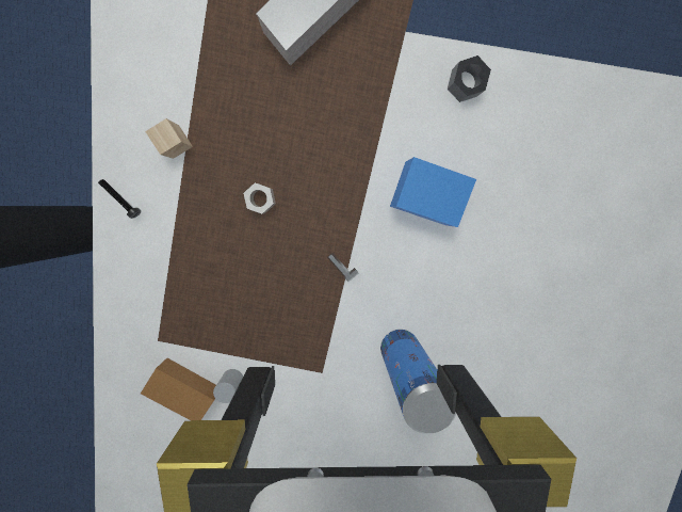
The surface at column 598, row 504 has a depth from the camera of 18 in.
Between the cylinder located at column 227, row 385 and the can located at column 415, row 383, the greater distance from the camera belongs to the cylinder.
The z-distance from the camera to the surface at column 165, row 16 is 13 in.
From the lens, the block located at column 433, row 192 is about 13 in away.
